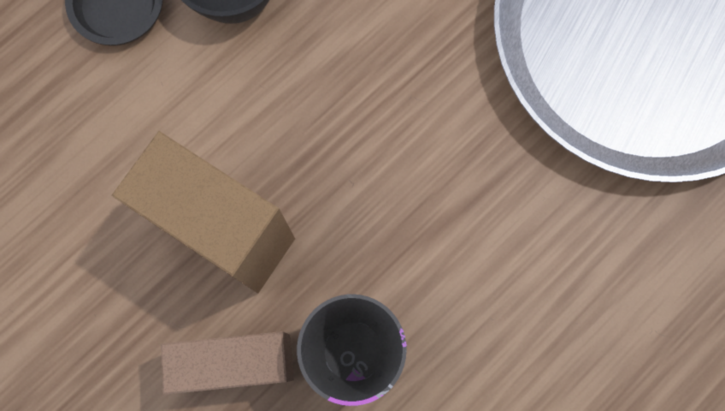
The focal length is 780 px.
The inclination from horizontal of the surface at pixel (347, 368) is 0°.
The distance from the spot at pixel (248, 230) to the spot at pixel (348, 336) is 9.9 cm.
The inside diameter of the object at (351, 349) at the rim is 4.5 cm.
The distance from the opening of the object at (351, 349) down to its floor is 6.0 cm.
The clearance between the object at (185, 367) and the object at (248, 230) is 2.3 cm.
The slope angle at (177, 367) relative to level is 0°.
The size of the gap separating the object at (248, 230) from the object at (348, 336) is 3.4 cm.
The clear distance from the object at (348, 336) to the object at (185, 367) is 0.9 cm.
